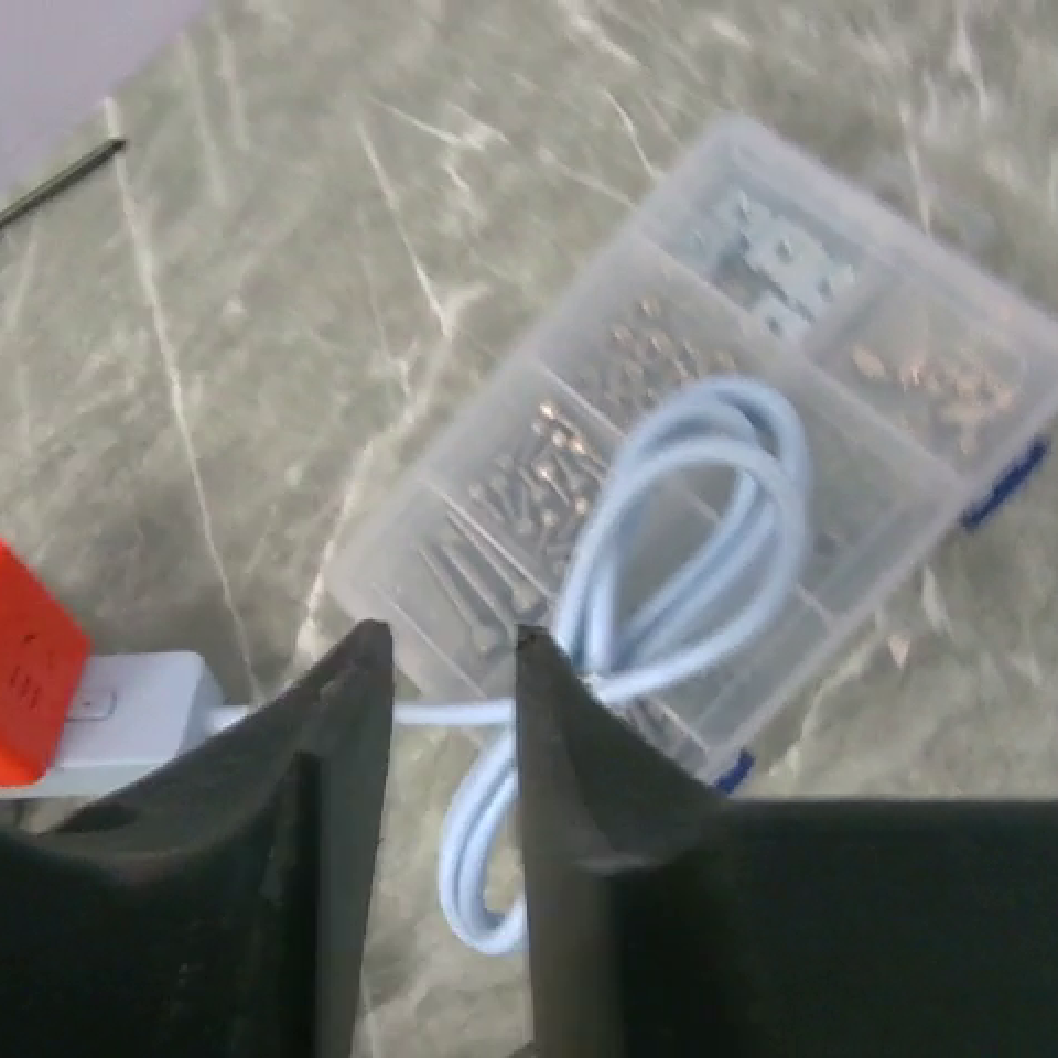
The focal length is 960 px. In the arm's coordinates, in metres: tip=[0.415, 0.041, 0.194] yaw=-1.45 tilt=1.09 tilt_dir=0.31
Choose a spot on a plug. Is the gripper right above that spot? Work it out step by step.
Plug: at (148, 695)
Where the gripper would land: (662, 675)
Offset right in the picture ≈ -0.170 m
Offset up in the picture ≈ -0.007 m
Picture right, in the arm's axes = (cos(yaw), sin(yaw)) = (cos(-1.45), sin(-1.45)) = (0.121, -0.993)
Picture up, in the arm's axes = (-sin(yaw), cos(yaw)) = (0.993, 0.121)
Move = offset right × picture right + offset up × picture up = -0.170 × (0.121, -0.993) + (-0.007) × (0.993, 0.121) = (-0.028, 0.168) m
New position = tip + move = (0.415, 0.041) + (-0.028, 0.168) = (0.387, 0.209) m
Length of the move = √((-0.028)² + 0.168²) = 0.170 m
Lined up (within 0.02 m)? 0.170 ≥ 0.02, so no
